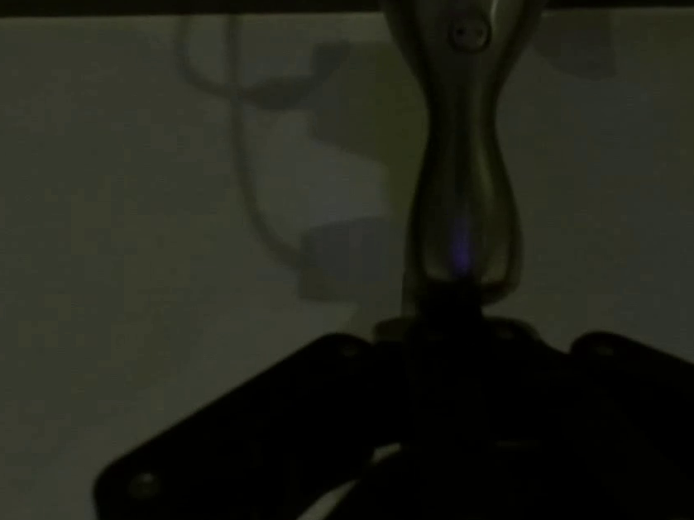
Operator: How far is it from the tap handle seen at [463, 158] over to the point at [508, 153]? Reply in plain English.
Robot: About 5.6 inches, straight-line.
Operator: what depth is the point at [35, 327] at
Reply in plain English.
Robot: That's 10.6 inches.
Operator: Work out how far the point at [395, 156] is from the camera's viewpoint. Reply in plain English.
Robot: 11.0 inches.
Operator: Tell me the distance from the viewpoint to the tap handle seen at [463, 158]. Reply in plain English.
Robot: The tap handle seen at [463, 158] sits about 5.8 inches away.
